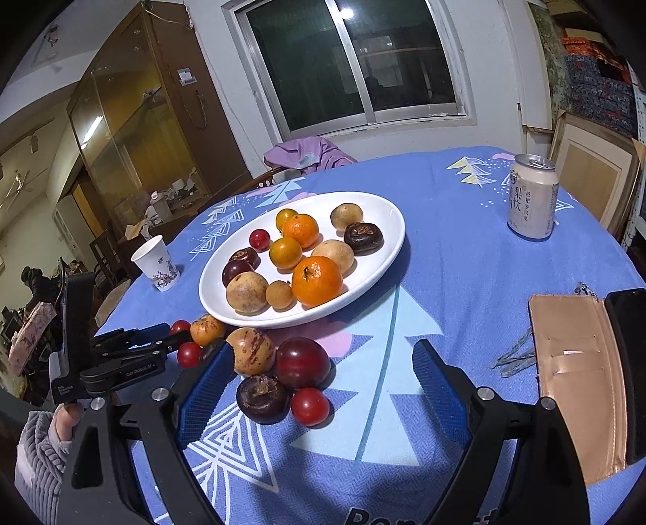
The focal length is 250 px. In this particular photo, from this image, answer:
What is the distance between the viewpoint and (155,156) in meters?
1.11

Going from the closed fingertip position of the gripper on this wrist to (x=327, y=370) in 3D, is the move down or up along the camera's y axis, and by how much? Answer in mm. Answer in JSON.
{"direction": "down", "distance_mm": 32}

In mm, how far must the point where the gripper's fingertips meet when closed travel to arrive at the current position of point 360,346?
76

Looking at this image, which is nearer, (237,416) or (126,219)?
(237,416)

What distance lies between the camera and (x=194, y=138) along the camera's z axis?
39.68 inches

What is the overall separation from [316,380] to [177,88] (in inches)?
55.71

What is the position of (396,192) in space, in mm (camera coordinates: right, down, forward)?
(121, -139, 391)

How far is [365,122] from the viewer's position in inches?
48.62

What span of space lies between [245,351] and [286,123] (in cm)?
157.0

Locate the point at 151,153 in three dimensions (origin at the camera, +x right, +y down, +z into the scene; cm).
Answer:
(-104.6, -73.9, 109.5)

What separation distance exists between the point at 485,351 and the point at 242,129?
5.245 ft

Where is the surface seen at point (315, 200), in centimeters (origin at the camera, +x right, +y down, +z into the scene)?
(-1.5, -11.8, 38.1)

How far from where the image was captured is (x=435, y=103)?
1.05 meters

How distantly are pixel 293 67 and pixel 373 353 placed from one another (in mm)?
1608

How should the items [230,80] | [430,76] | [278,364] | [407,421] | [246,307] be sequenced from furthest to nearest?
[230,80] → [430,76] → [246,307] → [278,364] → [407,421]

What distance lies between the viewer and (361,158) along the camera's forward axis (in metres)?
1.28

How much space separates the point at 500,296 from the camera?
0.18m

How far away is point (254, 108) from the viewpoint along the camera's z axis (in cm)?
117.8

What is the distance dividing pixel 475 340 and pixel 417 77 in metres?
1.46

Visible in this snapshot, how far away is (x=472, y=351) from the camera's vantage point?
0.16 m

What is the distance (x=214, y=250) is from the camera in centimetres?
43.7

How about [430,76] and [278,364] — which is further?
[430,76]

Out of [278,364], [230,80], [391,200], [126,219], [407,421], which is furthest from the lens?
[126,219]

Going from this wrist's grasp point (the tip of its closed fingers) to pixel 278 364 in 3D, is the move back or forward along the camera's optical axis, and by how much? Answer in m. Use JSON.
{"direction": "forward", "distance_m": 0.039}

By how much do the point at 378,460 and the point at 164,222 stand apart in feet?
4.75

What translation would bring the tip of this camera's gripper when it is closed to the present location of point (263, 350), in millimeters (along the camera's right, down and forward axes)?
(-49, 21, 54)

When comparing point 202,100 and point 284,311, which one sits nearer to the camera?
point 284,311
